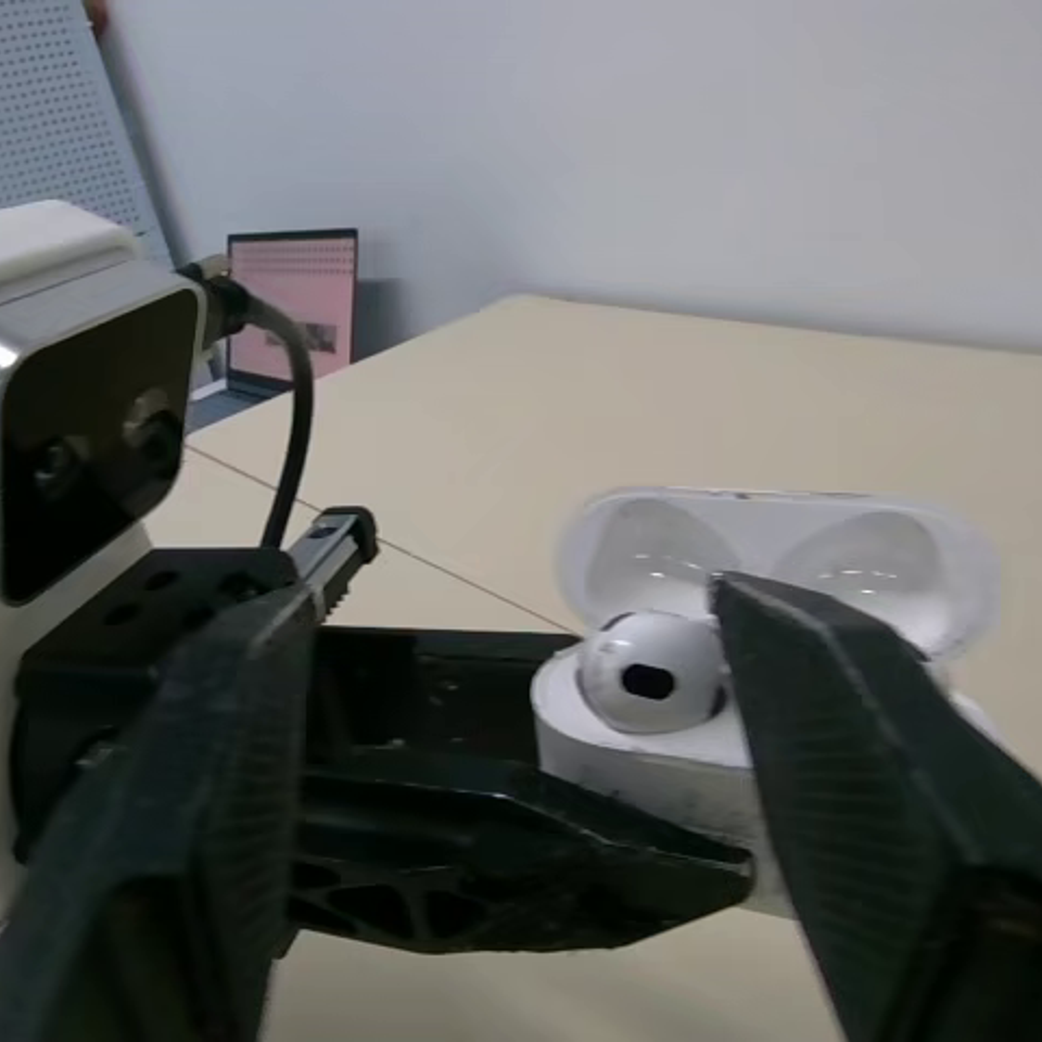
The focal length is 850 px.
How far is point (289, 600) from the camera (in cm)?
9.8
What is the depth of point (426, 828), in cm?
10.1
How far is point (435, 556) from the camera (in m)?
0.465
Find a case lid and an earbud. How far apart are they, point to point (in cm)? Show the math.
Case lid: at (641, 548), depth ≈ 11.4 cm
Earbud: at (650, 674), depth ≈ 10.3 cm
Difference across the image ≈ 1.5 cm
Depth difference = 11.4 - 10.3 = 1.1 cm
Total distance = sqrt(difference across the image^2 + depth difference^2) = sqrt(1.5^2 + 1.1^2) = 1.9 cm
